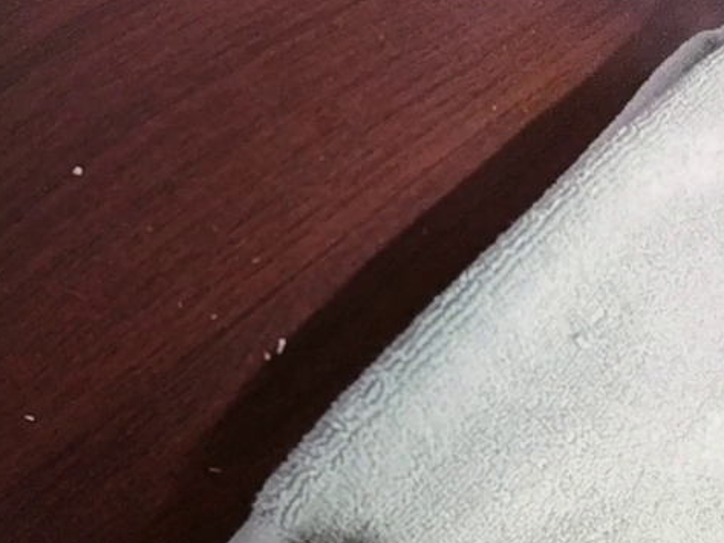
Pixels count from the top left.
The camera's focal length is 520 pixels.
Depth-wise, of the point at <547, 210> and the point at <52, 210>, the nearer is the point at <52, 210>.
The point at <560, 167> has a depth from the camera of 13.6cm.
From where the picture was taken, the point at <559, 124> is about 14.0cm away.
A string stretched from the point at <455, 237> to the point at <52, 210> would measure 9.1cm.
